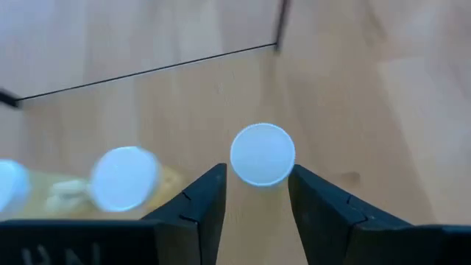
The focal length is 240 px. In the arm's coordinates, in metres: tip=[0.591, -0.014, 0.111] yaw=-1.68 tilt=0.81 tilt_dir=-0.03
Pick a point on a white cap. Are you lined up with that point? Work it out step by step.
White cap: at (262, 147)
Spot straight below the gripper: (259, 176)
Error right in the picture ≈ 0.001 m
Error up in the picture ≈ 0.007 m
Picture right, in the arm's axes = (cos(yaw), sin(yaw)) = (cos(-1.68), sin(-1.68)) = (-0.109, -0.994)
Picture up, in the arm's axes = (-sin(yaw), cos(yaw)) = (0.994, -0.109)
Move = error right × picture right + error up × picture up = 0.001 × (-0.109, -0.994) + 0.007 × (0.994, -0.109) = (0.007, -0.002) m
New position = tip + move = (0.591, -0.014) + (0.007, -0.002) = (0.598, -0.016) m
Distance to move = √(0.007² + (-0.002)²) = 0.007 m
Lined up (within 0.02 m)? 0.007 < 0.02, so yes
